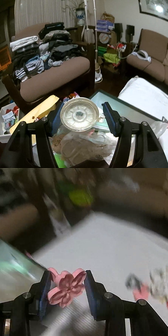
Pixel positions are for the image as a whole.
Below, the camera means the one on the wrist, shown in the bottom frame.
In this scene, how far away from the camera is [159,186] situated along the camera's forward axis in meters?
0.904

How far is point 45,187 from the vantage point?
1.228 meters

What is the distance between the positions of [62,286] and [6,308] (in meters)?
0.059

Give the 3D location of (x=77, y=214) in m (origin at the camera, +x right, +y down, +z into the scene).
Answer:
(-0.071, -0.469, 1.409)

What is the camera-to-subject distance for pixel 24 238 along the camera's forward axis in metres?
0.787

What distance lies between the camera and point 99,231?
0.456m

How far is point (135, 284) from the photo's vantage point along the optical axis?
0.277 m

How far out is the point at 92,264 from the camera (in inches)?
13.53

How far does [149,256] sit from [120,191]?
732 millimetres

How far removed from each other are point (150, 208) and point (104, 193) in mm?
421

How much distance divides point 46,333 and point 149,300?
0.830 feet

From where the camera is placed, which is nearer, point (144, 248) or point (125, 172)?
point (144, 248)

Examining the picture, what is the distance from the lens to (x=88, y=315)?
0.237 meters

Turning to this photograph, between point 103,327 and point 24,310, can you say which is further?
point 103,327

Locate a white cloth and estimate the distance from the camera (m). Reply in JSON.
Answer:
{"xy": [107, 245], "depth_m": 0.394}

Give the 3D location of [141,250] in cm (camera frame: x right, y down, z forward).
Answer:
(19.4, -0.1, 35.5)

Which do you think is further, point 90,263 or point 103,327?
point 90,263

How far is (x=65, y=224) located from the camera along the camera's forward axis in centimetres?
121.5
